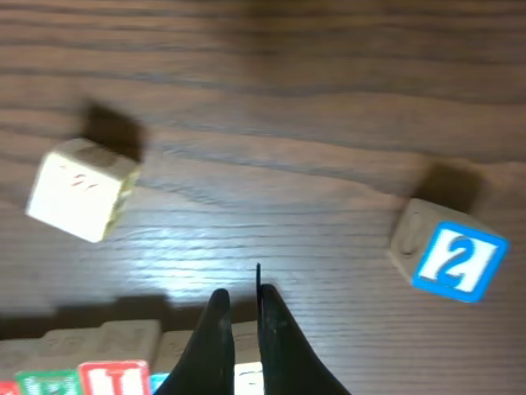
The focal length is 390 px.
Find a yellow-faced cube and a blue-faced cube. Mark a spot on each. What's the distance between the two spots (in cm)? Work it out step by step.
Yellow-faced cube: at (88, 176), depth ≈ 14.7 cm
Blue-faced cube: at (448, 250), depth ≈ 15.0 cm
Gap in the image plane ≈ 14.3 cm
Depth gap = 15.0 − 14.7 = 0.3 cm
Distance = √(gap in the image plane² + depth gap²) = √(14.3² + 0.3²) = 14.3 cm
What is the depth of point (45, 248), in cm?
18.8
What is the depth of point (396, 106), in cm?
16.6
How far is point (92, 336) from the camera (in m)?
0.19
